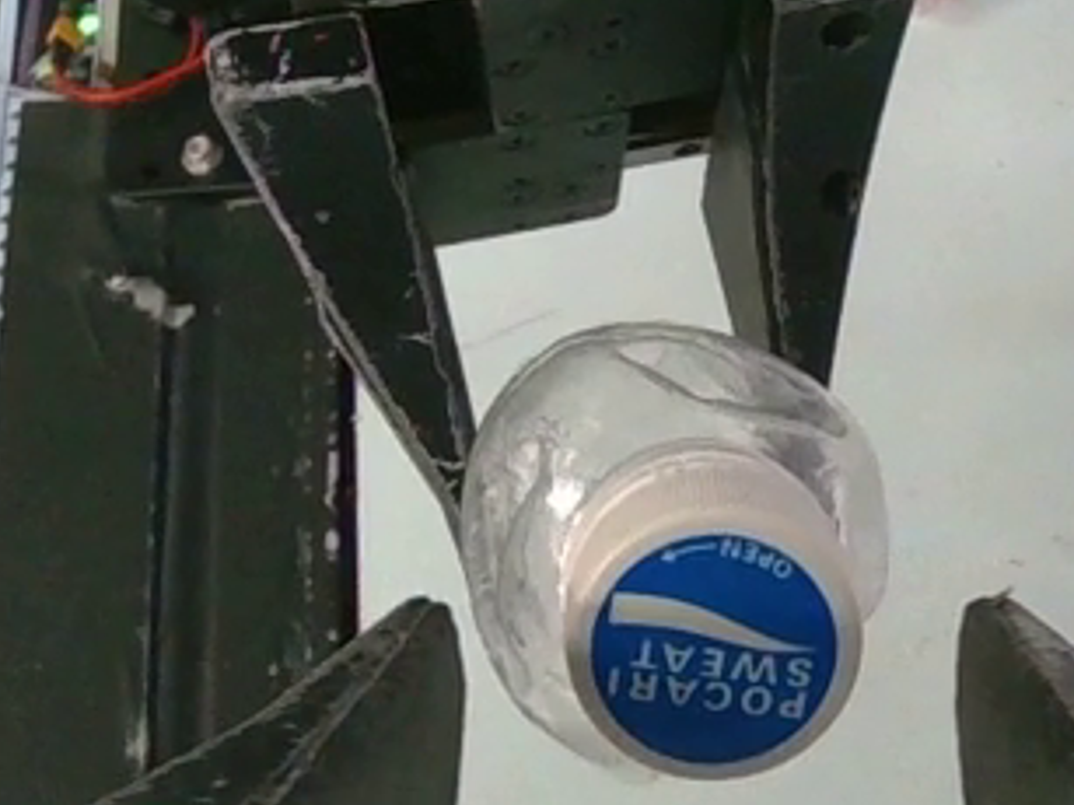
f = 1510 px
**Is the breadth of the white bottle cap seen at column 715, row 628 smaller than 1.4 cm? (Y/N)**
N.

